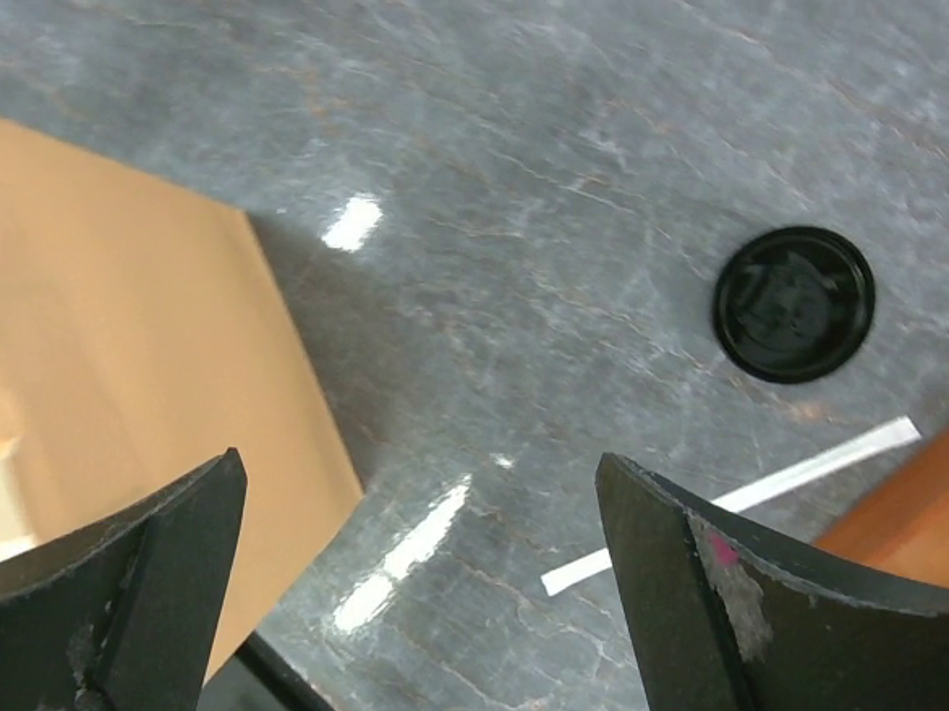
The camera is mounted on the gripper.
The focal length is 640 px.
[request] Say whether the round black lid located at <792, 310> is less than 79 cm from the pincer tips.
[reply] Yes
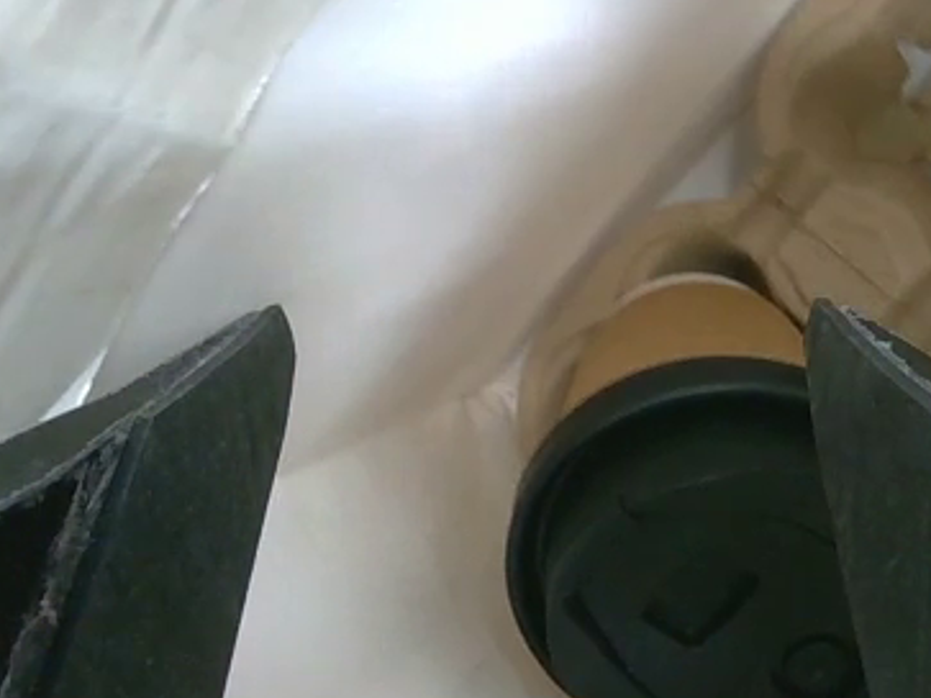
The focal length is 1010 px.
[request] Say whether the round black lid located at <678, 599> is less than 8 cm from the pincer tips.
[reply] Yes
